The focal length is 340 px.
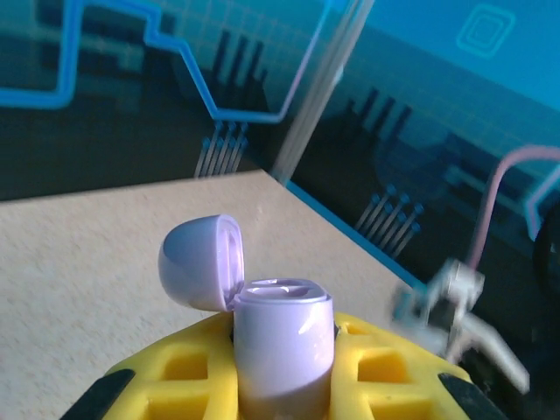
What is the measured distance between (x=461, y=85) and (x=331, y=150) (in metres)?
0.31

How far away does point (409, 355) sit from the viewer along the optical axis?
6.9 cm

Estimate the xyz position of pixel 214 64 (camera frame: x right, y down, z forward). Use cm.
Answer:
(-11.2, -25.1, 58.6)

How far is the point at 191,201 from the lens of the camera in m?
0.65

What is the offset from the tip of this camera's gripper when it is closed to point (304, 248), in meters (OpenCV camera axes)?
(0.046, 0.043, 0.574)

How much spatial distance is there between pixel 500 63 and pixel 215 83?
0.52 m

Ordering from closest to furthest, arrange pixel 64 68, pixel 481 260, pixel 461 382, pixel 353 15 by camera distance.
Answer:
pixel 461 382 < pixel 64 68 < pixel 481 260 < pixel 353 15

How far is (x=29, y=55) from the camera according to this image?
39.1 cm

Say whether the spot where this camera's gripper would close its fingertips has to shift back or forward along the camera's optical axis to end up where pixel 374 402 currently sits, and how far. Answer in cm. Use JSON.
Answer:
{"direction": "back", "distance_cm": 3.6}

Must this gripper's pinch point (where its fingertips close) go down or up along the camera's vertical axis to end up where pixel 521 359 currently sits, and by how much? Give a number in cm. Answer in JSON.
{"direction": "down", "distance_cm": 5.8}

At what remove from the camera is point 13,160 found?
17.39 inches

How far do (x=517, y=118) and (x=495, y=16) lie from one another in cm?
18.8

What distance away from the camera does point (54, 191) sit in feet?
1.66

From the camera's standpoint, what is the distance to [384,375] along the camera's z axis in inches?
2.75

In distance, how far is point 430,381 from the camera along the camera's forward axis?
62 mm

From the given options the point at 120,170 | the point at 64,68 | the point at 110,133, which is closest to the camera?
the point at 64,68

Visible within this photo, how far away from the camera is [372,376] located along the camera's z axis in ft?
0.23

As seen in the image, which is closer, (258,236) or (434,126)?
(258,236)

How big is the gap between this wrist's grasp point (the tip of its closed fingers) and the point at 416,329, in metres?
0.15

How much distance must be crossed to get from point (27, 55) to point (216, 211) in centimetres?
36.3

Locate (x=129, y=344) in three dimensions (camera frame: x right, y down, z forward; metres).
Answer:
(-0.164, 0.147, 0.370)

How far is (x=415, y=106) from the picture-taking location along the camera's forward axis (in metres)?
0.71

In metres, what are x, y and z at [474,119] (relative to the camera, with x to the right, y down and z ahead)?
(0.375, -0.174, 0.651)

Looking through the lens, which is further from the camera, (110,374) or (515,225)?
(515,225)

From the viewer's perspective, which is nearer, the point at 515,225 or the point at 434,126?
the point at 515,225

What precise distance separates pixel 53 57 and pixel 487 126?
0.71m

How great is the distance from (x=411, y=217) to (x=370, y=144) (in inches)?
7.44
